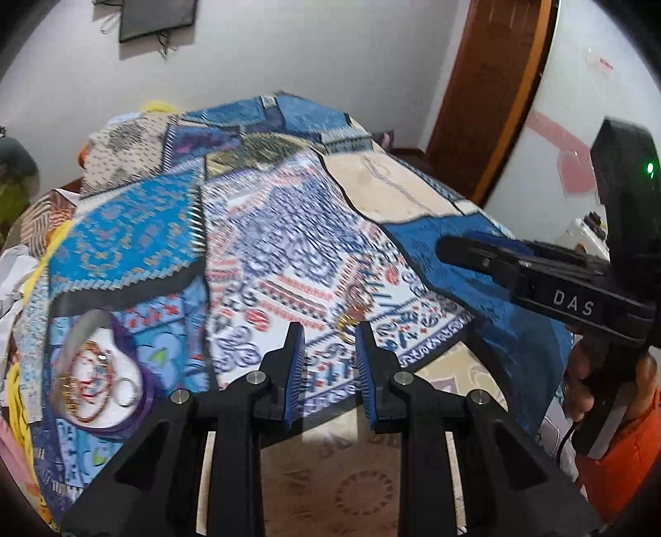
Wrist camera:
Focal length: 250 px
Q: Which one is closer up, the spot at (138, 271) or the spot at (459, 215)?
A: The spot at (138, 271) is the nearer one.
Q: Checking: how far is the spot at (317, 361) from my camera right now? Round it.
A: Estimated at 6 inches.
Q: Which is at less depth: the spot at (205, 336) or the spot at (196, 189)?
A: The spot at (205, 336), by the look of it.
